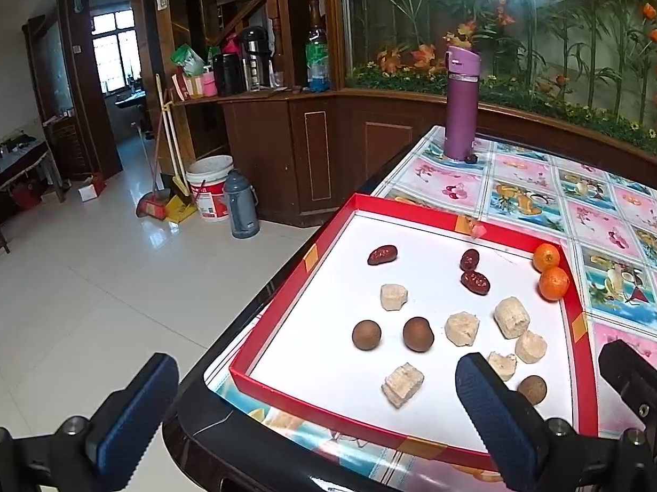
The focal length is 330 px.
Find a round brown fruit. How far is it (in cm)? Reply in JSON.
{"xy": [418, 336], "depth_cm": 22.6}
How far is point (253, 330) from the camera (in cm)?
22.6
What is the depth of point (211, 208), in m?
1.837
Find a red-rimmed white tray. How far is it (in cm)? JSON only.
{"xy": [299, 363], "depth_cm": 23.4}
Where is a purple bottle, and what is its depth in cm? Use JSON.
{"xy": [462, 64], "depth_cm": 45.4}
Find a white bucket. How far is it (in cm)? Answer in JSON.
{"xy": [205, 175], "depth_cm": 172.2}
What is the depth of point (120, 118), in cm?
326.5
